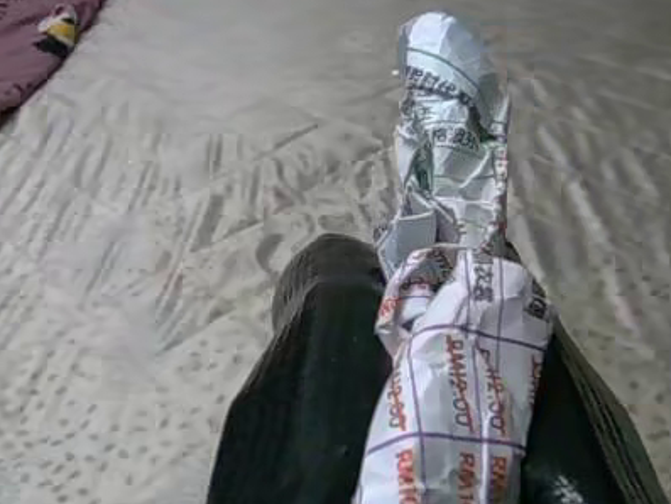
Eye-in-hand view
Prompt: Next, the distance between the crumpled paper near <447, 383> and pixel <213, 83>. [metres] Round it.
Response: around 0.92 metres

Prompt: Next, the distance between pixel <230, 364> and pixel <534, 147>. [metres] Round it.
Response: around 0.43 metres

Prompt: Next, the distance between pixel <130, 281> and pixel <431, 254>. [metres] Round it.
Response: around 0.60 metres

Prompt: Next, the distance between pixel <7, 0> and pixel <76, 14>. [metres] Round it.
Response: around 0.13 metres

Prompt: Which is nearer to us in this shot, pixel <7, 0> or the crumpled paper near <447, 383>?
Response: the crumpled paper near <447, 383>

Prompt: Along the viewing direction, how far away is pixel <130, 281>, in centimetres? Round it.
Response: around 64 centimetres

